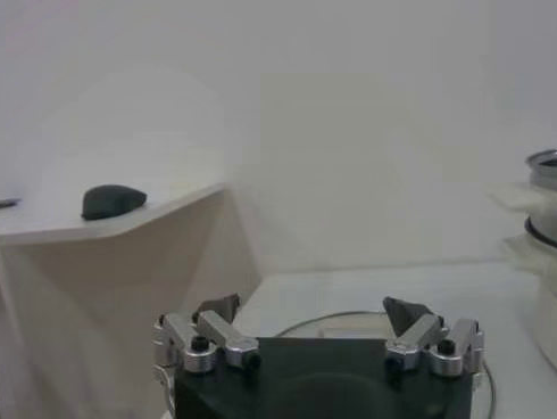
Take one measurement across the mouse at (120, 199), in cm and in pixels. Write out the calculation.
True span: about 9.0 cm
Edges: (83, 204), (145, 197)
Apparent span = sqrt((145 - 83)^2 + (204 - 197)^2) = 62 px
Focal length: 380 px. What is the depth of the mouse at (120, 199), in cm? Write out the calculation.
Depth = focal length * true span / apparent span = 380 * 9.0 / 62 = 55.2 cm
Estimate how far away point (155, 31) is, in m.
0.728
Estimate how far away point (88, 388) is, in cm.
104.3
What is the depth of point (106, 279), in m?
0.921
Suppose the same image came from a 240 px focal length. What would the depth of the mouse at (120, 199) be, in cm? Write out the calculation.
Depth = focal length * true span / apparent span = 240 * 9.0 / 62 = 34.8 cm
